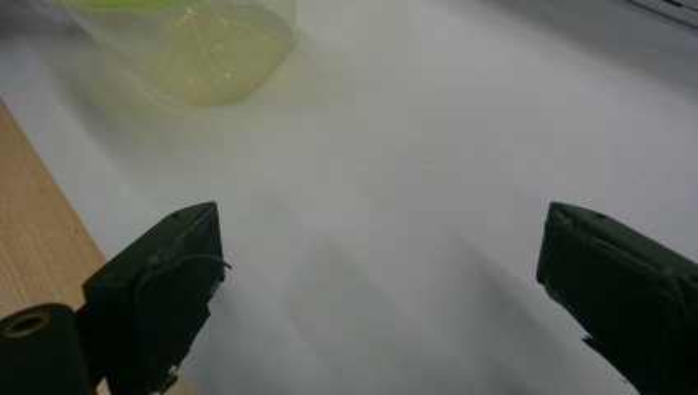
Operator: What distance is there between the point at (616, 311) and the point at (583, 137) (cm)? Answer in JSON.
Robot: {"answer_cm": 9.7}
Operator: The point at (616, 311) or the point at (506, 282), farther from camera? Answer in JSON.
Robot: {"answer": "point at (506, 282)"}
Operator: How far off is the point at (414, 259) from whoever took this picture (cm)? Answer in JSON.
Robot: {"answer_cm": 12.4}
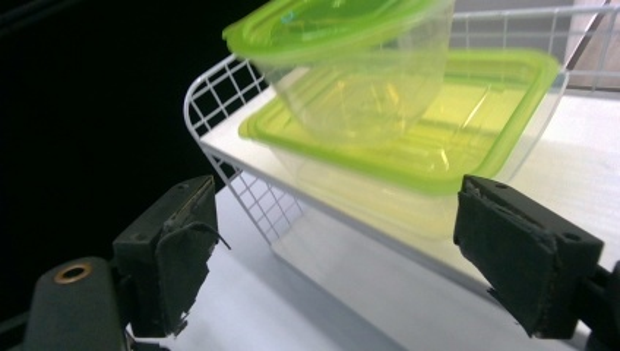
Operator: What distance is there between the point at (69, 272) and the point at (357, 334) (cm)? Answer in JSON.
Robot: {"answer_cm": 32.5}
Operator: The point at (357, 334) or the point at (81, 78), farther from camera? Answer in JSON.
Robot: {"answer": "point at (81, 78)"}
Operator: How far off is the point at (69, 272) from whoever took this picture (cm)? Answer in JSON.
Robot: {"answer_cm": 6.3}
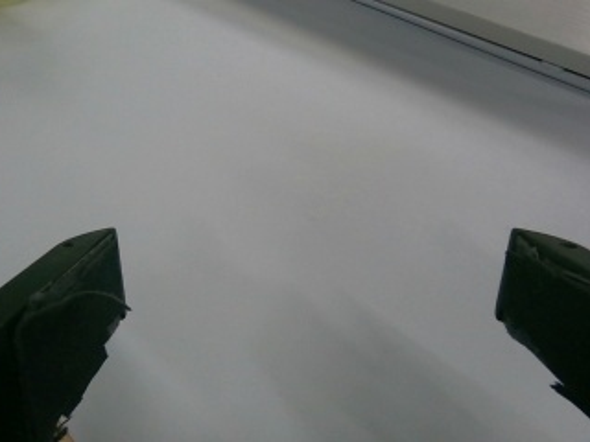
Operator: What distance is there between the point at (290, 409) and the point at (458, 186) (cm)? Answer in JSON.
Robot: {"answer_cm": 11.1}
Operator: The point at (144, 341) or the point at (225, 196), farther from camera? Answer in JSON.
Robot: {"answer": "point at (225, 196)"}
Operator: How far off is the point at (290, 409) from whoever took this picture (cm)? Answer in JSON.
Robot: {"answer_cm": 12.8}
